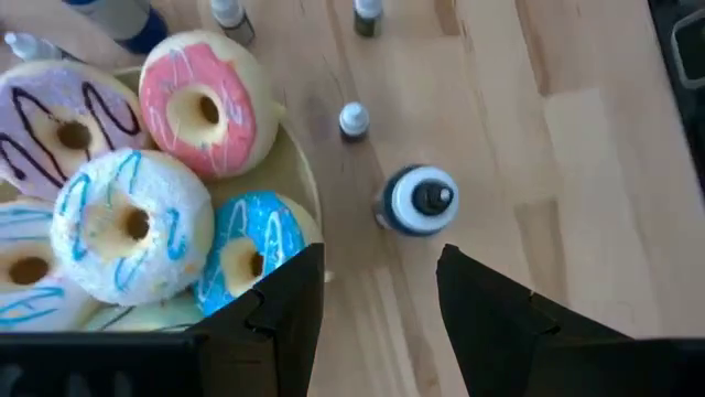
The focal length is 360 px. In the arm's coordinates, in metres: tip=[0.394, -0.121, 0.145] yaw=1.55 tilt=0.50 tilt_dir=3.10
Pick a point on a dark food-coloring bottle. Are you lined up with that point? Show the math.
Dark food-coloring bottle: pixel (419, 201)
Where the gripper would land: (369, 259)
Offset right in the picture ≈ 0.016 m
Offset up in the picture ≈ 0.024 m
Picture right, in the arm's axes = (cos(yaw), sin(yaw)) = (cos(1.55), sin(1.55)) = (0.021, 1.000)
Picture up, in the arm's axes = (-sin(yaw), cos(yaw)) = (-1.000, 0.021)
Move = offset right × picture right + offset up × picture up = 0.016 × (0.021, 1.000) + 0.024 × (-1.000, 0.021) = (-0.024, 0.017) m
New position = tip + move = (0.394, -0.121) + (-0.024, 0.017) = (0.370, -0.104) m
Distance to move = √((-0.024)² + 0.017²) = 0.029 m
Lined up (within 0.02 m)? 0.029 ≥ 0.02, so no
